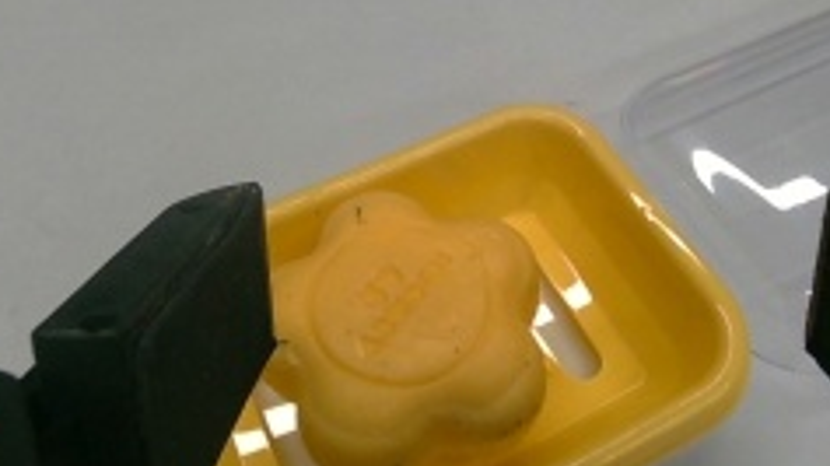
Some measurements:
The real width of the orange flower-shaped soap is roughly six centimetres.
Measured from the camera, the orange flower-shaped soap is fifteen centimetres away.
